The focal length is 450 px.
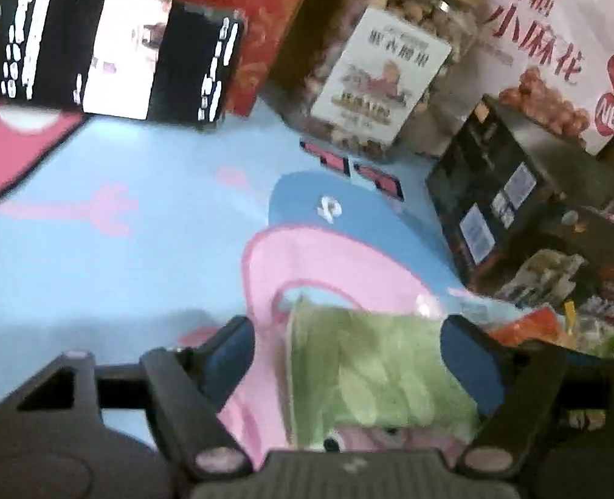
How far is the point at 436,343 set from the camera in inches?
7.50

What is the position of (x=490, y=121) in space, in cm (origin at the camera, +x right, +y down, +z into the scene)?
(12.3, -8.6, 27.9)

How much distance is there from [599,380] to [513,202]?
0.607 feet

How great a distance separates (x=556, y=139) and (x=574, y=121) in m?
0.053

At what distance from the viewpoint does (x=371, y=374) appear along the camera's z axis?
16.8cm

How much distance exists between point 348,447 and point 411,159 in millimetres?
254

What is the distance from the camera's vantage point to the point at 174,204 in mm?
216

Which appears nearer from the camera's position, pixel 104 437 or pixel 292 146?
pixel 104 437

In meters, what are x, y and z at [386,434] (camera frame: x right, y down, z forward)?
(0.032, 0.078, 0.178)

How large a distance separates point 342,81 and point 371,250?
0.114 metres

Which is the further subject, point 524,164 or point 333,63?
point 333,63

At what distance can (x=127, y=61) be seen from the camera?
22.4 centimetres

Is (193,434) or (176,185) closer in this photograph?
(193,434)

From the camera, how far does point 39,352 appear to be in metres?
0.139

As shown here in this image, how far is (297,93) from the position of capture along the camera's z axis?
0.992ft

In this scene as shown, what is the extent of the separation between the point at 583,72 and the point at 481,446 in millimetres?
376

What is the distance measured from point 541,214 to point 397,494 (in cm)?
21.2

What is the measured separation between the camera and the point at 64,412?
70mm

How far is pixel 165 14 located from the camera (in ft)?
0.717

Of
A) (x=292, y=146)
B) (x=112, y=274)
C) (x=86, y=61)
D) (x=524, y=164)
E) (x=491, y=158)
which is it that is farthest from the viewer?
(x=292, y=146)

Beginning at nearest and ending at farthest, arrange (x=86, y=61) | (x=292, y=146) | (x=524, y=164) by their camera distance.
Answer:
1. (x=86, y=61)
2. (x=524, y=164)
3. (x=292, y=146)

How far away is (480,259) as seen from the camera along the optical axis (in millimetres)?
259

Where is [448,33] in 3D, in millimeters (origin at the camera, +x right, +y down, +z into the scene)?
(91, -142, 263)
